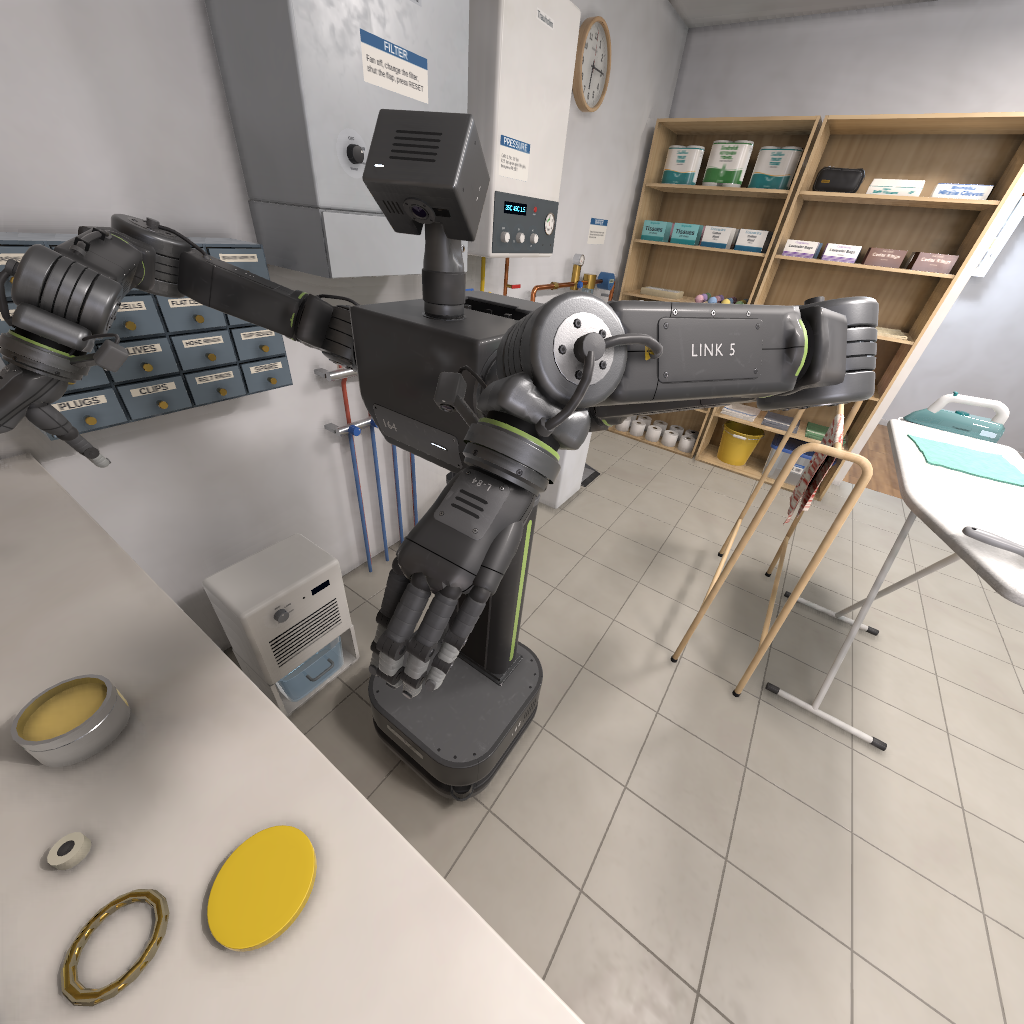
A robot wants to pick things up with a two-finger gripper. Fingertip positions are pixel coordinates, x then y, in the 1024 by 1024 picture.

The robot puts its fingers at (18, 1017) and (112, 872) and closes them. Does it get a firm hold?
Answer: No

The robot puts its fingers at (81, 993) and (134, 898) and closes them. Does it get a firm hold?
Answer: No

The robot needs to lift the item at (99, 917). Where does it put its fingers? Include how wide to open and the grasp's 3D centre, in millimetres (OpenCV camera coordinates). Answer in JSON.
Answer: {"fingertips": [[78, 1021], [153, 878]], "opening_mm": 83, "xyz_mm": [-325, 358, 345]}

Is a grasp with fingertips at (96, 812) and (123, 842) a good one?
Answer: No

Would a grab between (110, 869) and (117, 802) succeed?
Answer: No

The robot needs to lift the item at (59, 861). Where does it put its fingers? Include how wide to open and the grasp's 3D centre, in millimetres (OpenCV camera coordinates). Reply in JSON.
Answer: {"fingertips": [[42, 884], [102, 825]], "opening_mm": 47, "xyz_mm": [-407, 317, 387]}

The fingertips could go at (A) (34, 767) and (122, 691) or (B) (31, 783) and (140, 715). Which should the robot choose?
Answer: A

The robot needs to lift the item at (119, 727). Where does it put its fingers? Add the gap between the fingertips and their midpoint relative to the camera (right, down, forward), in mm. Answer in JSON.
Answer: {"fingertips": [[29, 762], [129, 694]], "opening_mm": 90, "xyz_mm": [-486, 243, 472]}

